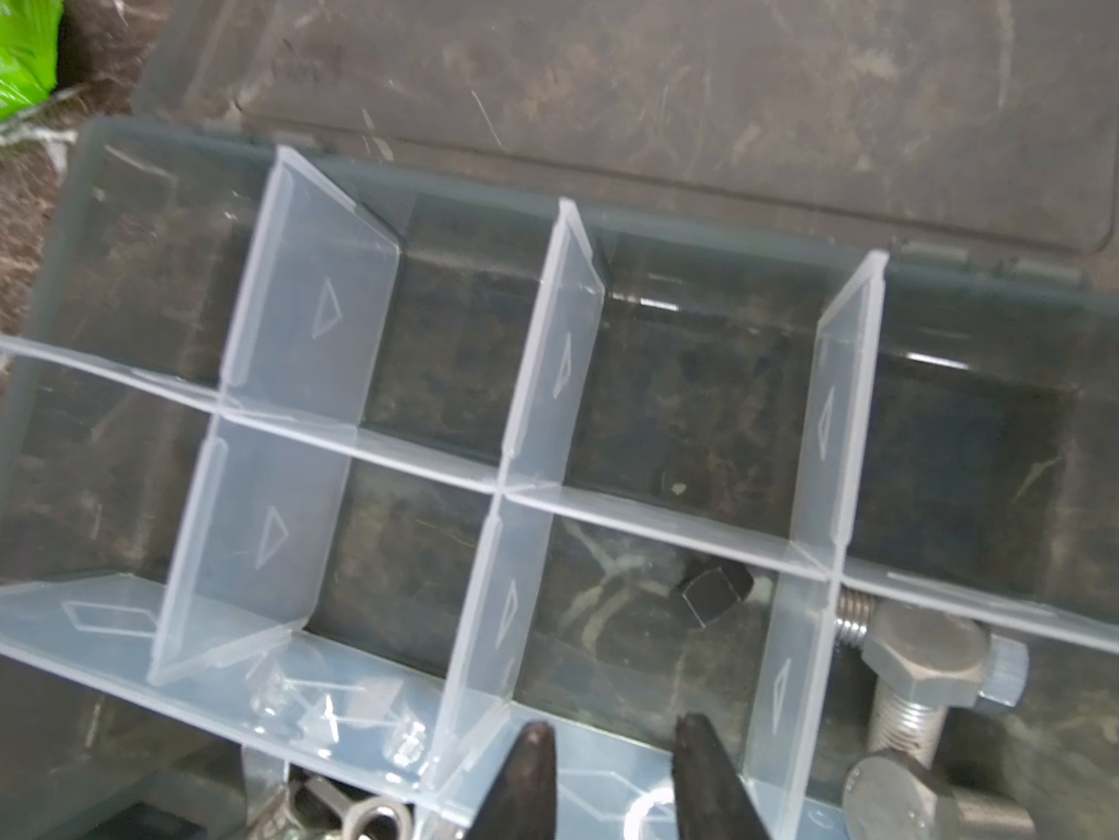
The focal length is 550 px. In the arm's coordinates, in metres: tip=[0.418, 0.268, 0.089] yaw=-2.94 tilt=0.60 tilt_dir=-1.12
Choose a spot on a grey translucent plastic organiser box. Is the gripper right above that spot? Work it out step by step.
Grey translucent plastic organiser box: at (197, 646)
Spot straight below the gripper: (653, 640)
Offset right in the picture: about -0.110 m
Offset up in the picture: about 0.006 m
Picture right, in the arm's axes = (cos(yaw), sin(yaw)) = (cos(-2.94), sin(-2.94)) = (-0.980, -0.200)
Picture up, in the arm's axes = (-sin(yaw), cos(yaw)) = (0.200, -0.980)
Move = offset right * picture right + offset up * picture up = -0.110 * (-0.980, -0.200) + 0.006 * (0.200, -0.980) = (0.109, 0.016) m
New position = tip + move = (0.418, 0.268) + (0.109, 0.016) = (0.527, 0.284) m
Length of the move = sqrt(0.109^2 + 0.016^2) = 0.110 m
Lined up (within 0.02 m)? 0.110 >= 0.02, so no
